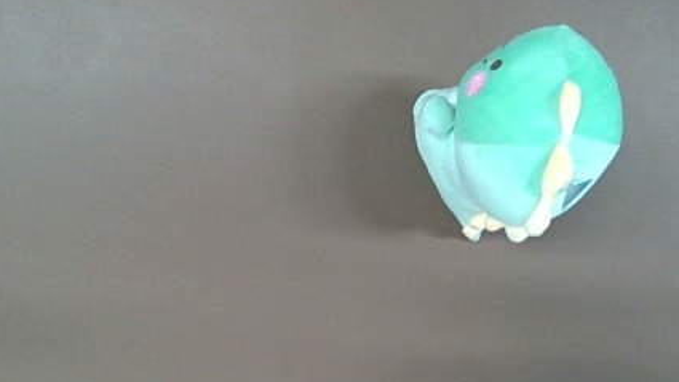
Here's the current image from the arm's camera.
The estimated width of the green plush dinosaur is 0.107 meters.
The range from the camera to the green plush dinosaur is 0.372 meters.
